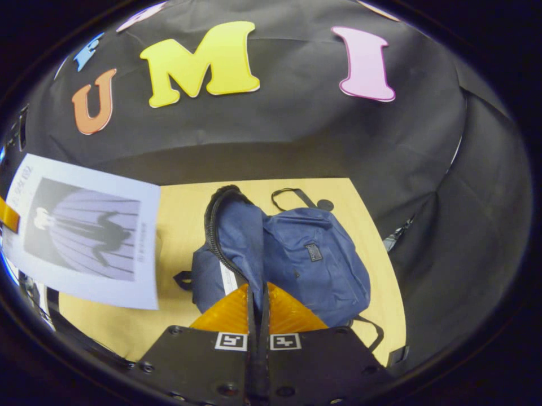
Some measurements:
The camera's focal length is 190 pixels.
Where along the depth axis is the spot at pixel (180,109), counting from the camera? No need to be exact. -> approximately 41 centimeters
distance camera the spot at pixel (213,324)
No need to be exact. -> approximately 8 centimeters
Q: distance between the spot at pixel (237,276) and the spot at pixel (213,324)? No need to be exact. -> approximately 7 centimeters
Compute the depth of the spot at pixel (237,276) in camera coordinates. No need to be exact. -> approximately 15 centimeters
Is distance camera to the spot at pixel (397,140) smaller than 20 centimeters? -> nope
